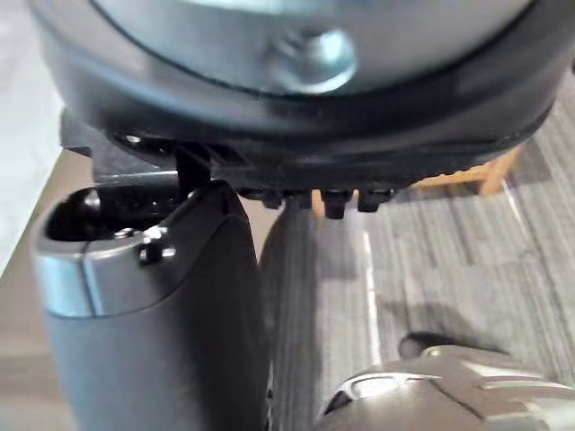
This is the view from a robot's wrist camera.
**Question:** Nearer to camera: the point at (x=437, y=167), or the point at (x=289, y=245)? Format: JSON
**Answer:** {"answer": "point at (x=437, y=167)"}

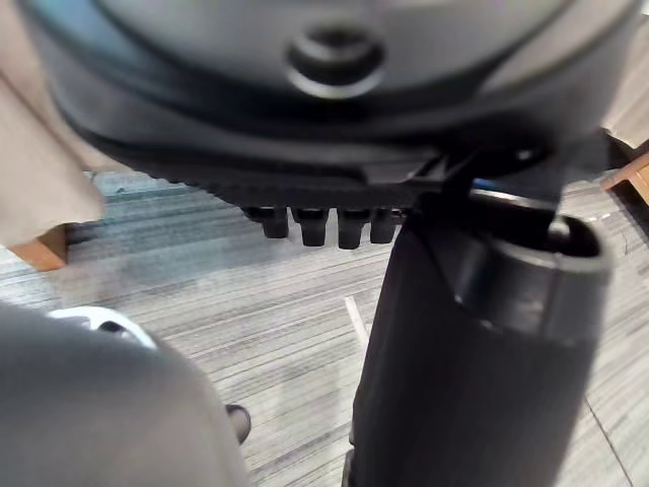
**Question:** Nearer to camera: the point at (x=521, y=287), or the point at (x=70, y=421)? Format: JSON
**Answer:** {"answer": "point at (x=521, y=287)"}

